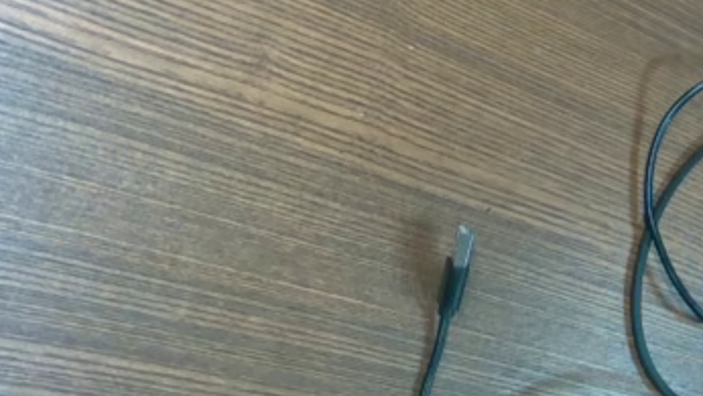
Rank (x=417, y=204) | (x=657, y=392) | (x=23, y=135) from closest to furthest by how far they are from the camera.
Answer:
(x=23, y=135), (x=417, y=204), (x=657, y=392)

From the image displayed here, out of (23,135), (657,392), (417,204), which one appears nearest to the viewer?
(23,135)

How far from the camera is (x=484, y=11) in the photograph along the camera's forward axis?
257mm

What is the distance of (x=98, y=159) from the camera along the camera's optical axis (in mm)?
216

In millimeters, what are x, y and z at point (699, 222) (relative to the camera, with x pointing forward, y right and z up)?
(277, 156, -11)

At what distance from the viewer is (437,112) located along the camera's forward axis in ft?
0.813

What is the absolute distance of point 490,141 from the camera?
0.253m

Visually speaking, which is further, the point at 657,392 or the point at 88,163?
the point at 657,392

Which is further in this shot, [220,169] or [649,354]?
[649,354]

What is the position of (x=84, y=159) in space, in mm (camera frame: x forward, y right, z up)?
(215, -80, 12)

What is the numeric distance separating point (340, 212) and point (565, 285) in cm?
9.7

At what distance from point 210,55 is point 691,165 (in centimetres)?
20.7

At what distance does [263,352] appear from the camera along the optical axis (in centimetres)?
22.3

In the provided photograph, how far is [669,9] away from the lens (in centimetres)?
28.3

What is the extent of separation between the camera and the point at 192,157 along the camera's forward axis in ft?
0.733

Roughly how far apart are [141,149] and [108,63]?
28 millimetres

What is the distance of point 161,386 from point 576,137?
0.180 meters

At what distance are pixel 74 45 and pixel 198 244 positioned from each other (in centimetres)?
7.2

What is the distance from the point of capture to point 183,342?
21.7 cm

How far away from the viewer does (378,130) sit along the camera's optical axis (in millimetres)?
241

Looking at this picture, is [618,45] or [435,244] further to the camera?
[618,45]

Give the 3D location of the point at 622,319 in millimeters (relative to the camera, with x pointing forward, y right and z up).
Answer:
(261, 113, -51)

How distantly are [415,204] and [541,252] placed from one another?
5.6 centimetres
